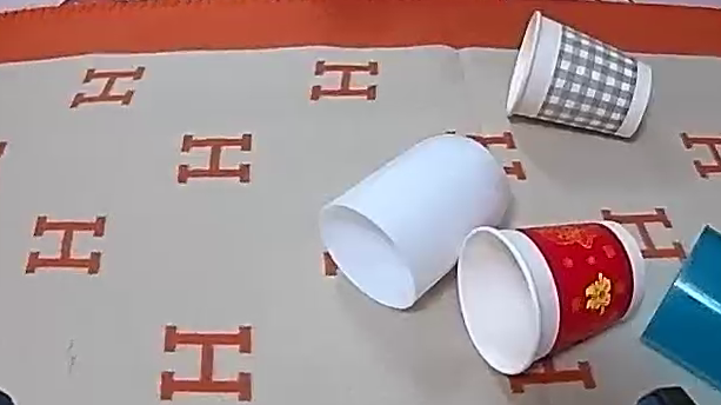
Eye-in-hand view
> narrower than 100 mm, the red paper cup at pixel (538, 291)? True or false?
True
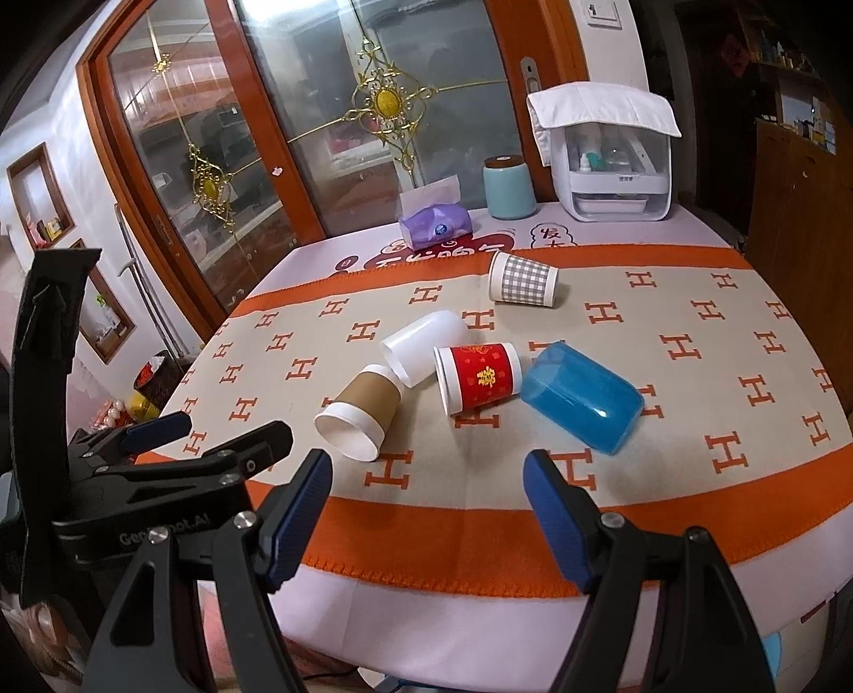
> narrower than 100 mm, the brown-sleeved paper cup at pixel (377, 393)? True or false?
True
